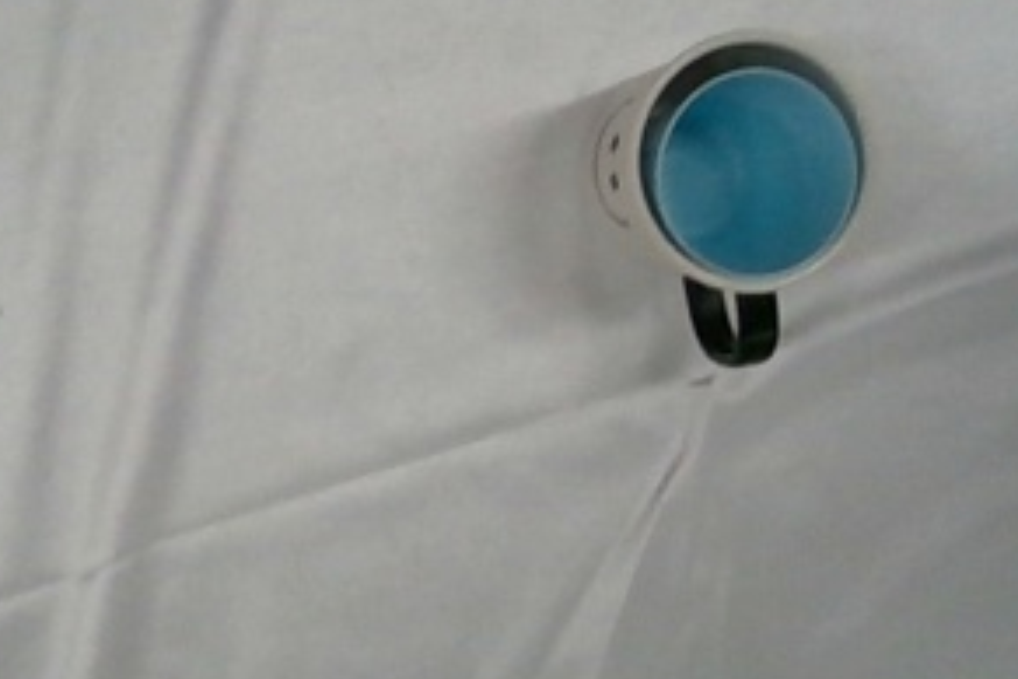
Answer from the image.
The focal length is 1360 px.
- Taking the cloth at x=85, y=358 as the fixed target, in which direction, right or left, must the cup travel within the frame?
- Left.
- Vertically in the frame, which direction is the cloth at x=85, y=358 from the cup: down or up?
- Down.
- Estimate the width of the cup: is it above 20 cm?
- Nope.
